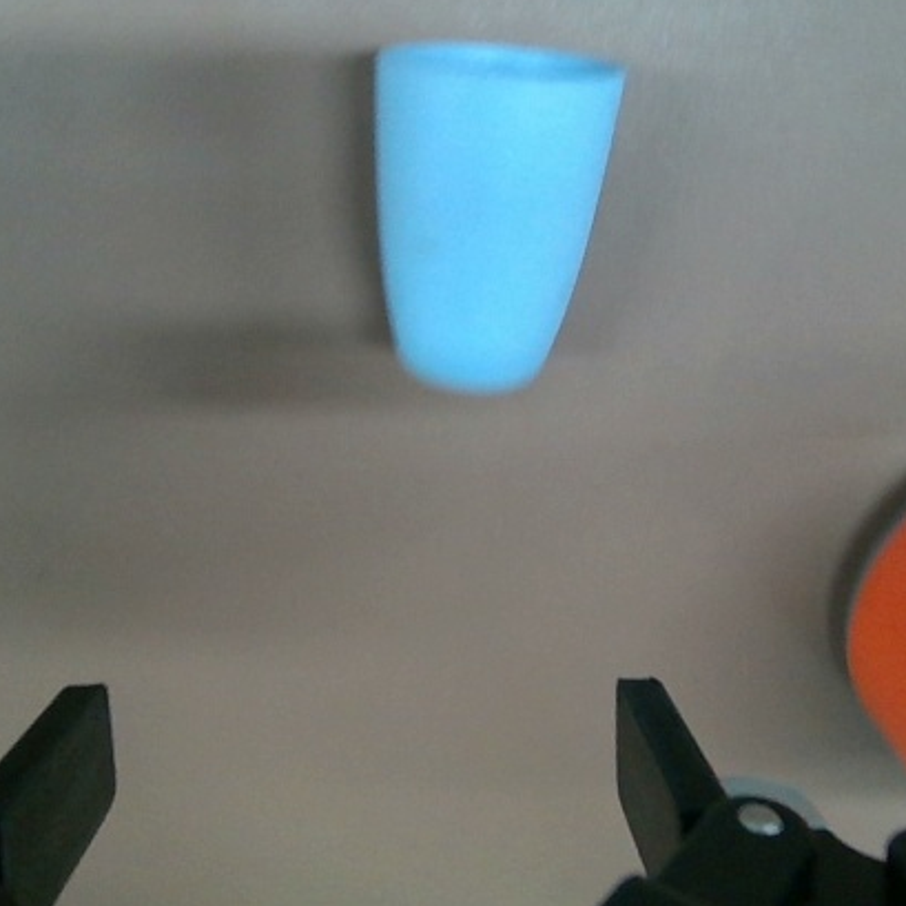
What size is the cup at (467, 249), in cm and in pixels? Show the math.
Actual size: about 12.4 cm
Edge pixels: (447, 388), (498, 46)
Size in the image = sqrt((498 - 447)^2 + (388 - 46)^2) = 346 px
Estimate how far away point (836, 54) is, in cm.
30.3
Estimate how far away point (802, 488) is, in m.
0.37
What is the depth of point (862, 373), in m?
0.35
